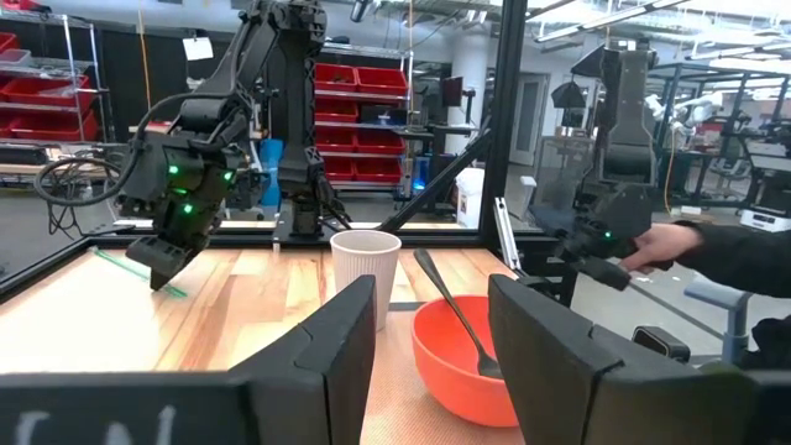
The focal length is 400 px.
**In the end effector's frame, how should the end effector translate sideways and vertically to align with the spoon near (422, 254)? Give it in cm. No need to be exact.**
2 centimetres right, then 13 centimetres down

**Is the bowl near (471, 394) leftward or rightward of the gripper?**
right

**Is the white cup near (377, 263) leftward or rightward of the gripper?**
left

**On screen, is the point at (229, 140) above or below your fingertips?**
above

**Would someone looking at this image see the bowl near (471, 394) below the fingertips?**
yes

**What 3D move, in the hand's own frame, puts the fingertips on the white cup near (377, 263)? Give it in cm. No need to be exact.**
4 centimetres left, then 14 centimetres down, then 31 centimetres forward

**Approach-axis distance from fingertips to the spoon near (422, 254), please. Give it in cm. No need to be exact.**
33 centimetres

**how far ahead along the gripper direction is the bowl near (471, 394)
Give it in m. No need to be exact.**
0.15 metres

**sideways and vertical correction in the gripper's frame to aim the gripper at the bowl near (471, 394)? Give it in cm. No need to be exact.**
4 centimetres right, then 17 centimetres down

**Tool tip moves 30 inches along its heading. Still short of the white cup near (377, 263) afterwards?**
no

